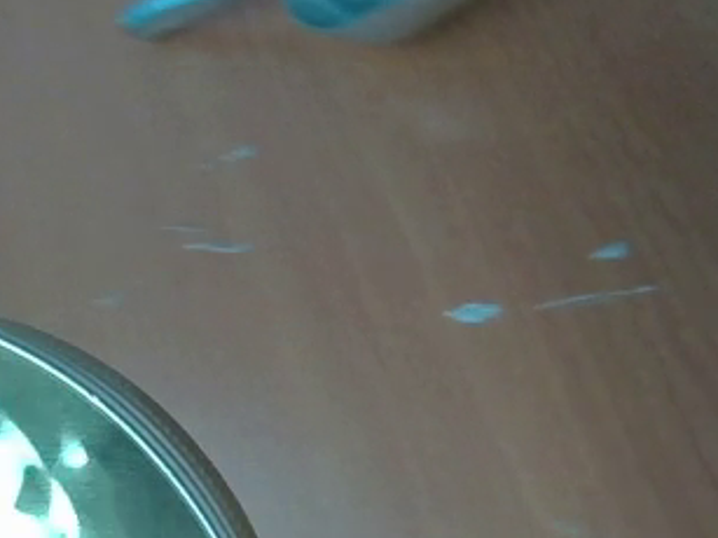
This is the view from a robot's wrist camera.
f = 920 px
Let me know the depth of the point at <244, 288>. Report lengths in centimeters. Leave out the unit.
28.2
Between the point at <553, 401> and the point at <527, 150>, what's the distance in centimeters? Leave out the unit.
7.1
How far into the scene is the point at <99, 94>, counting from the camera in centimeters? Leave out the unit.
32.3
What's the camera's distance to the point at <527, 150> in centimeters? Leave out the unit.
26.6
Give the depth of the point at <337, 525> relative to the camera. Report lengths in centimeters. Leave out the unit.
25.1
